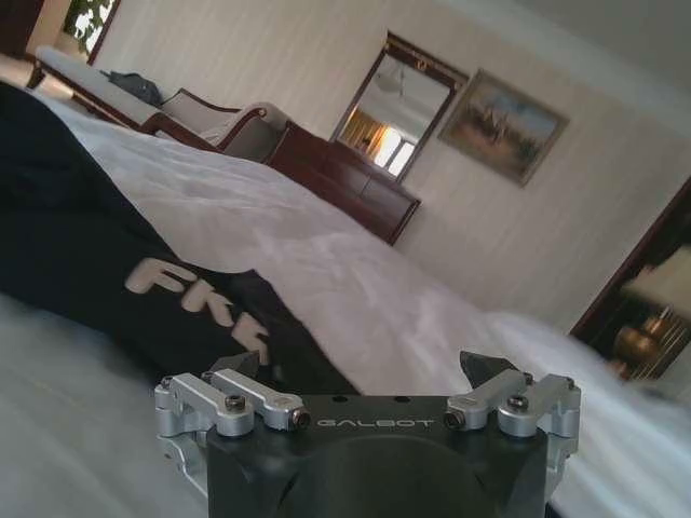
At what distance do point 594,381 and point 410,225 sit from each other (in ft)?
8.940

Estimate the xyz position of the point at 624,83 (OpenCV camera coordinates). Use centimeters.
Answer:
(209.7, -131.9, 310.1)

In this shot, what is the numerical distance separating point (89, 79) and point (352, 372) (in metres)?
3.590

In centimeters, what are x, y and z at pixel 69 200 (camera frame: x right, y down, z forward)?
(-20.4, -4.6, 31.5)

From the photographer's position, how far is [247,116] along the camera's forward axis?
2927 millimetres

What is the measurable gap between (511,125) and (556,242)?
3.223 feet

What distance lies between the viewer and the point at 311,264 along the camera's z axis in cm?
68.9

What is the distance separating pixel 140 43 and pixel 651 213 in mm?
4493

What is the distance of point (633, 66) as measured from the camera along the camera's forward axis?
302.2cm

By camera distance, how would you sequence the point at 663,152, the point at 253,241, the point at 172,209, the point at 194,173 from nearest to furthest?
1. the point at 172,209
2. the point at 253,241
3. the point at 194,173
4. the point at 663,152

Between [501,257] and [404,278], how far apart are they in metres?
2.599

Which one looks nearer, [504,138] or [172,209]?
[172,209]

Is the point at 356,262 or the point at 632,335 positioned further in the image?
the point at 632,335

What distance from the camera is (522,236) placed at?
11.028 feet

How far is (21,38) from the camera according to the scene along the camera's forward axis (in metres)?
4.017

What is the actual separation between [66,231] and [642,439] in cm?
79.8

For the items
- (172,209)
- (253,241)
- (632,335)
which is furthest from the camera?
(632,335)

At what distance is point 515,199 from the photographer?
3341 mm

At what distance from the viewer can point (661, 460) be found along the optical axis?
23.45 inches

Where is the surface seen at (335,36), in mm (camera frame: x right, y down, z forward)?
(-47, -1865, 3471)

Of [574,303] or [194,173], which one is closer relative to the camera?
[194,173]

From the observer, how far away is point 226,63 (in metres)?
3.664

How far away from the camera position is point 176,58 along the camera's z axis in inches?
147.18
